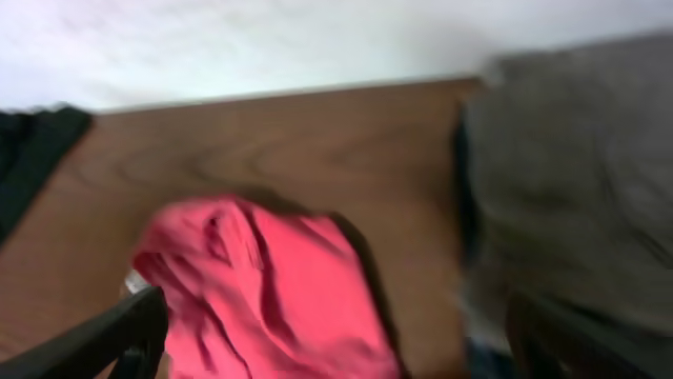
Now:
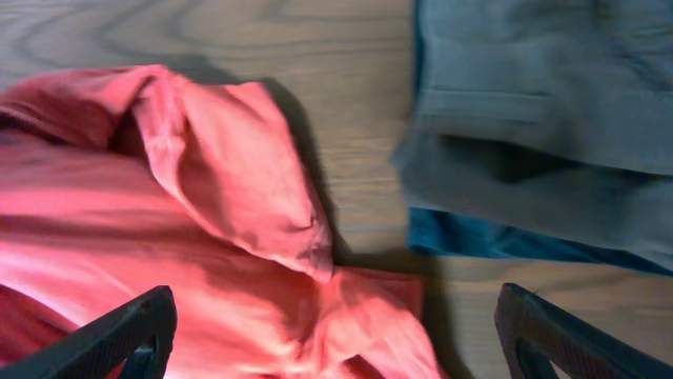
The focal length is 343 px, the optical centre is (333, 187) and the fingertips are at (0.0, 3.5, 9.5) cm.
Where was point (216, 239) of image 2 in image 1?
[292, 359]
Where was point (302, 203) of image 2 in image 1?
[372, 329]
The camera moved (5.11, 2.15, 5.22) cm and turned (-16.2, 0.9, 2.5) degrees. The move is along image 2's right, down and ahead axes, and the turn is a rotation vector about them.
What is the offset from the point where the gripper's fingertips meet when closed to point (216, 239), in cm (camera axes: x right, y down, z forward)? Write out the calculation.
In image 1: (292, 359)
Lens distortion: small
Corrected for the turn = (292, 359) rotated by (16.2, -0.9, -2.5) degrees = (295, 252)
Parallax in x = 295 - 216 = 79 px
Pixels from centre = 295 - 333 = -38 px
Depth = (focal length · move right - pixels from centre · move ahead) / parallax = (343 · 5.11 - (-38) · 5.22) / 79 = (1752.73 - (-198.36)) / 79 = 1951.09 / 79 = 24.7 cm
Right of the camera = (x - centre x) · depth / focal length = (216 - 333) · 24.7 / 343 = -8.4 cm
Down from the camera = (y - centre y) · depth / focal length = (239 - 187) · 24.7 / 343 = 3.7 cm
From the fingertips = (right, down, depth) - fingertips = (-8.4, 3.7, 24.7) - (0.0, 3.5, 9.5) = (-8.4, 0.2, 15.2) cm
Between the fingers? no
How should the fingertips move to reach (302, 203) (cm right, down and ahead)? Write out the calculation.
In image 1: (372, 329)
Lens distortion: small
Corrected for the turn = (372, 329) rotated by (16.2, -0.9, -2.5) degrees = (368, 223)
Parallax in x = 368 - 302 = 66 px
Pixels from centre = 368 - 333 = 35 px
Depth = (focal length · move right - pixels from centre · move ahead) / parallax = (343 · 5.11 - 35 · 5.22) / 66 = (1752.73 - 182.7) / 66 = 1570.03 / 66 = 23.8 cm
Right of the camera = (x - centre x) · depth / focal length = (302 - 333) · 23.8 / 343 = -2.2 cm
Down from the camera = (y - centre y) · depth / focal length = (203 - 187) · 23.8 / 343 = 1.1 cm
From the fingertips = (right, down, depth) - fingertips = (-2.2, 1.1, 23.8) - (0.0, 3.5, 9.5) = (-2.2, -2.4, 14.3) cm
Between the fingers? no
